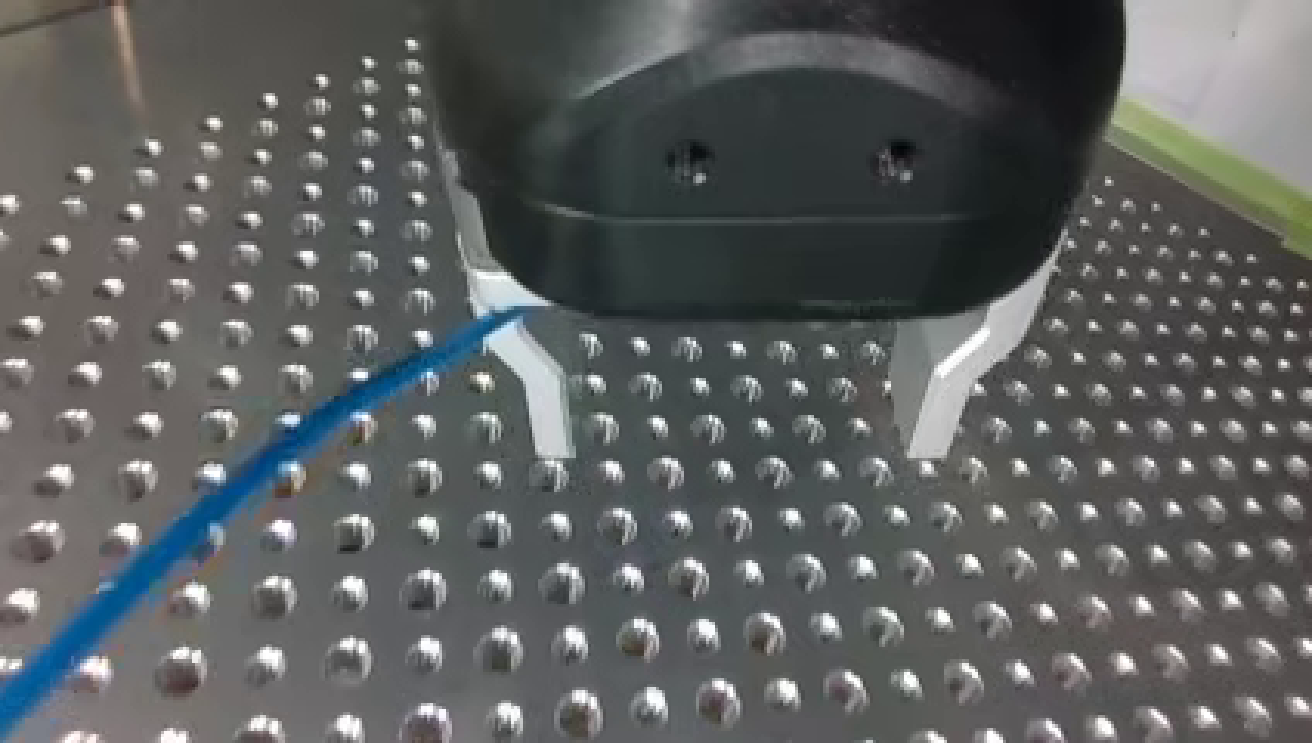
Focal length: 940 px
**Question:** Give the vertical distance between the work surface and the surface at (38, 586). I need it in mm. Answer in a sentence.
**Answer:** Relative to the work surface, the height of the surface at (38, 586) is 0 mm.

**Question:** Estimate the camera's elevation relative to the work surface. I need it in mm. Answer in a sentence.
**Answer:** The camera is 173 mm above the work surface.

